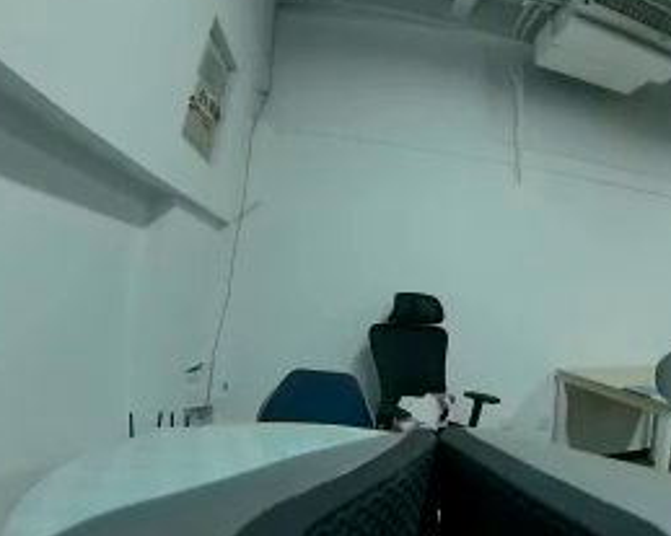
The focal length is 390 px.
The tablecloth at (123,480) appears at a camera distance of 0.68 m.
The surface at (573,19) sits 1.70 m from the camera.
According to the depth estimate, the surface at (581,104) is 2.36 m from the camera.
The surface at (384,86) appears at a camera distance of 2.32 m.
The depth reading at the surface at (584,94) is 2.36 m.
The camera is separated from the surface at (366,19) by 2.32 m.
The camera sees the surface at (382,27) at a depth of 2.33 m.
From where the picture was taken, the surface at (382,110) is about 2.31 m away.
